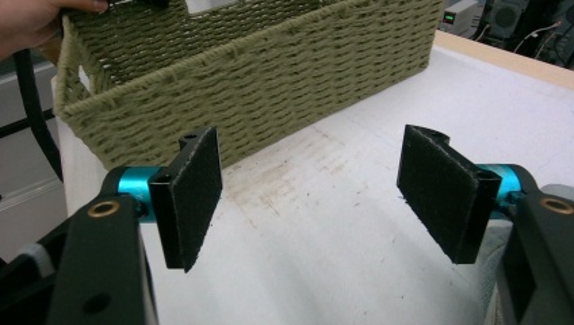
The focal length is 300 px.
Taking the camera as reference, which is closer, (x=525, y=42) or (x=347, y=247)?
(x=347, y=247)

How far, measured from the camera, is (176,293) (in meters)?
0.224

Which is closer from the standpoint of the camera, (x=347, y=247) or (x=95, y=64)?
(x=347, y=247)

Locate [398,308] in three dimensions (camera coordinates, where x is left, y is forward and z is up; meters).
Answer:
(-0.075, 0.197, -0.098)

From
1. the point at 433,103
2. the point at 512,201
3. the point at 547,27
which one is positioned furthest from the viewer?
the point at 547,27

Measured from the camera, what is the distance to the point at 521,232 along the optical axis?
0.067 metres

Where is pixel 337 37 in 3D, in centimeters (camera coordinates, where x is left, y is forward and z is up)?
(-5.0, 28.5, 12.1)

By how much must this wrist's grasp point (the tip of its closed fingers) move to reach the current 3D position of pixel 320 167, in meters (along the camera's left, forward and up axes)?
(-0.024, 0.179, 0.001)

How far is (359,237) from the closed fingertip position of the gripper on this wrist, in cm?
14.3

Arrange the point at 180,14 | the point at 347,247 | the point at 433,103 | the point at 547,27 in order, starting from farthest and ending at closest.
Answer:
the point at 547,27
the point at 180,14
the point at 433,103
the point at 347,247

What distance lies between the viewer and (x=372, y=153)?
29.5cm

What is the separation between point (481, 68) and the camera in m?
0.370

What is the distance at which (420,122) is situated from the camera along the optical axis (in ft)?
1.039

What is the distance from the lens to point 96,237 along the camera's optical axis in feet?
0.202

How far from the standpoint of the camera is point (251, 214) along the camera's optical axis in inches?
10.43

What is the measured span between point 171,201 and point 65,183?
0.335 meters

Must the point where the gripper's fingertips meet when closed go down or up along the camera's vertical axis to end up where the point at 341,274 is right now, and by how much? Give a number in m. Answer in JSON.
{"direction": "down", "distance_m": 0.076}

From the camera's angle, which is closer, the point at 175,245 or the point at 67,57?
the point at 175,245

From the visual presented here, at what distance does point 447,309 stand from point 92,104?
283 mm

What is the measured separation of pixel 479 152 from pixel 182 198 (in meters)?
0.290

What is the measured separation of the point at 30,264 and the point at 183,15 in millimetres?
410

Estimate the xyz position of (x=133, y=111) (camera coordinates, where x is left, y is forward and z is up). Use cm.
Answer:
(12.0, 22.9, 3.9)

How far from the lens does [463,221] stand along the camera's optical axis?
8.0 cm

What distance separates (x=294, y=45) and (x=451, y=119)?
186 mm

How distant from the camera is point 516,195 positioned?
0.256 feet

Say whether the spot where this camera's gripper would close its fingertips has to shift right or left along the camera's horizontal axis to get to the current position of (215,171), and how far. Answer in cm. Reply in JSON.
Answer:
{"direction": "left", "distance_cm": 3.6}

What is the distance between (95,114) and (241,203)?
137 millimetres
